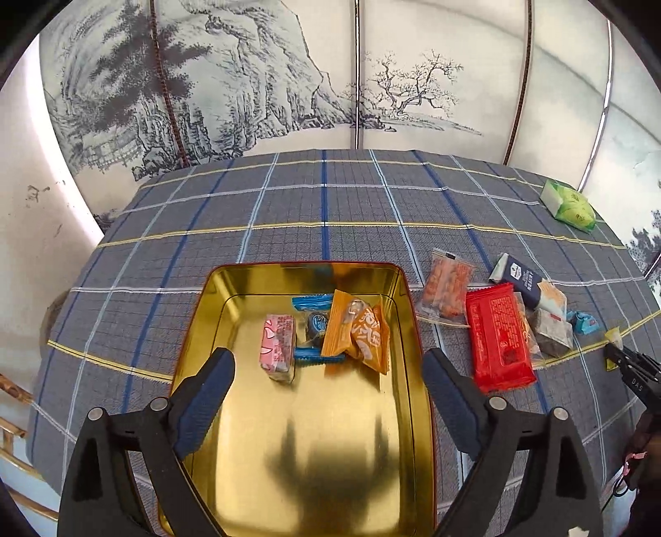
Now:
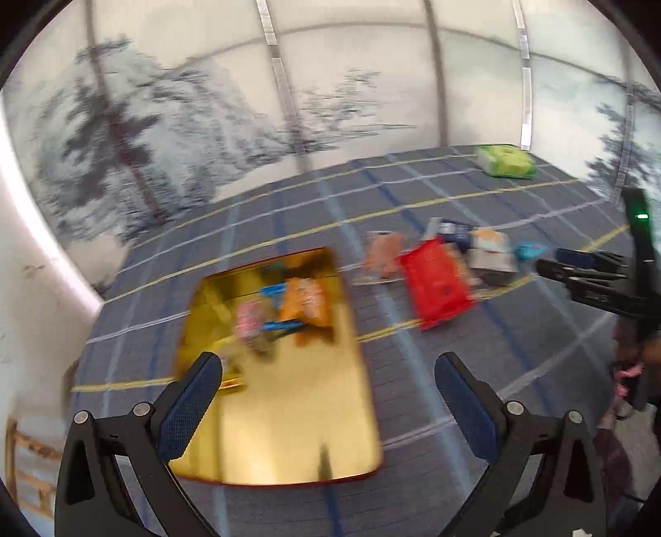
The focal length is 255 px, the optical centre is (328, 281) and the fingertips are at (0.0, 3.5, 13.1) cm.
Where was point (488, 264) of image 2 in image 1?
[551, 332]
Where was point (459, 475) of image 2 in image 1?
out of view
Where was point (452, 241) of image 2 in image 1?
[518, 290]
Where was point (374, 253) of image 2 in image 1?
[438, 280]
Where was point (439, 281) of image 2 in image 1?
[507, 342]
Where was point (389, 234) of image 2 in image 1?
[456, 260]
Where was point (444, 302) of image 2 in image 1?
[506, 370]
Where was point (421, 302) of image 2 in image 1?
[481, 362]
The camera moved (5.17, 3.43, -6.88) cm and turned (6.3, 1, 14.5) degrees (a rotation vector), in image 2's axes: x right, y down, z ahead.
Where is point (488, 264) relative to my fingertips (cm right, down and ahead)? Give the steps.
Match in image 1: (551, 332)
Lens distortion: too large to triangulate
Depth ≈ 25.5 cm
Right of the camera ≈ 18.6 cm
Down from the camera ≈ -1.9 cm
Offset = (right, down, depth) - fingertips = (18.6, -1.9, 25.5) - (0.0, 3.5, 13.1) = (18.6, -5.4, 12.4) cm
Would closing now pinch that exact spot? no
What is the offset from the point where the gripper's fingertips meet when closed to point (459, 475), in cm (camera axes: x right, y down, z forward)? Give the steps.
Match in image 1: out of view, so can't triangulate
Depth ≈ 13.9 cm
Right of the camera ≈ 10.5 cm
Down from the camera ≈ 15.6 cm
Offset = (right, down, depth) - fingertips = (10.5, 15.6, 13.9) - (0.0, 3.5, 13.1) = (10.5, 12.1, 0.8) cm
Would closing now pinch that exact spot? no
